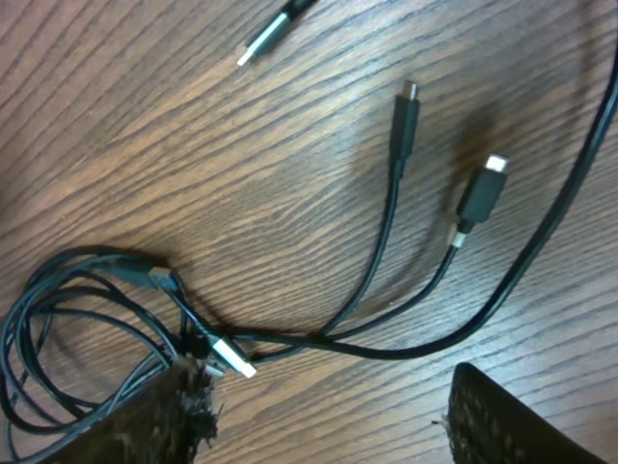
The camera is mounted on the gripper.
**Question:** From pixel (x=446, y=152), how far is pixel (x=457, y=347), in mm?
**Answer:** It comes to 102mm.

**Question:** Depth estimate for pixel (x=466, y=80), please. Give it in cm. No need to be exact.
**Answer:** 17cm.

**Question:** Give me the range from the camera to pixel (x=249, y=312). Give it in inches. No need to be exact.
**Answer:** 9in from the camera.

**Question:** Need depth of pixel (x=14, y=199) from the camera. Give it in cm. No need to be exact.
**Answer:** Around 25cm.

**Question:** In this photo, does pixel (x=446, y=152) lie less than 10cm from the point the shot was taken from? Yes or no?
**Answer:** no

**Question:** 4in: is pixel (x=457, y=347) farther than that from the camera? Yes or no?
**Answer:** yes

